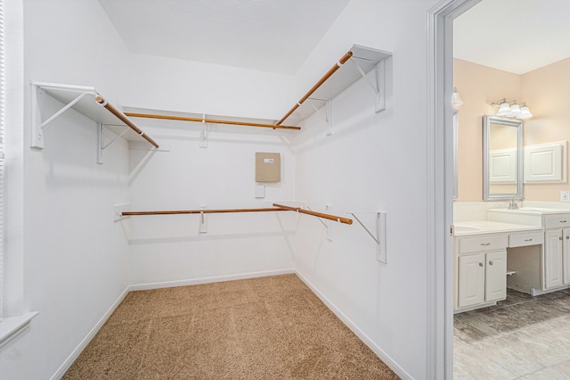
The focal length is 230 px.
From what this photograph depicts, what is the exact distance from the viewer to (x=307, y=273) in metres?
2.70

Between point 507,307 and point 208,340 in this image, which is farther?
point 507,307

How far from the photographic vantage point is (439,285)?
116cm

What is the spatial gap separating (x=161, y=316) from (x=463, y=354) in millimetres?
2370

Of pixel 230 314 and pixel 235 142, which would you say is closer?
pixel 230 314

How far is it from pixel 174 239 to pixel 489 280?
3.15 meters

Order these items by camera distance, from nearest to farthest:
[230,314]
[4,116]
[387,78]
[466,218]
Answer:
[4,116]
[387,78]
[230,314]
[466,218]

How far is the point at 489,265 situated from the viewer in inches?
80.5

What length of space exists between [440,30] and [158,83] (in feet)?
8.55

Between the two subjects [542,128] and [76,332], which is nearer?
[76,332]

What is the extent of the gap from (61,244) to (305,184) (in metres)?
2.12

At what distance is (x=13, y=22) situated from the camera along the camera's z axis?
1.06 metres

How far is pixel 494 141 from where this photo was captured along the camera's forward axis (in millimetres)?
2689

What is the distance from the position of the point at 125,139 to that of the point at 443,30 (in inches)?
110

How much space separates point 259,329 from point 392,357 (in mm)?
966

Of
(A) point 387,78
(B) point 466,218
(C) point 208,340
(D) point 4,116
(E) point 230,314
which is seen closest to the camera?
(D) point 4,116

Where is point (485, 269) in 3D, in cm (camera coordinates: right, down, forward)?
(175, 70, 204)

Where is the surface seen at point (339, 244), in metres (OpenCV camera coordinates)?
(0.47, 0.47, 2.01)

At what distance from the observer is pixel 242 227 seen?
2.93 m

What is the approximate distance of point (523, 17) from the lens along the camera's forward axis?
1.96 metres

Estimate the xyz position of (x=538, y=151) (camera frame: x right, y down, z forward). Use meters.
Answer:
(2.98, -0.46, 2.75)

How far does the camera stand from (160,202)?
266 centimetres

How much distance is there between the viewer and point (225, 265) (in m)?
2.87
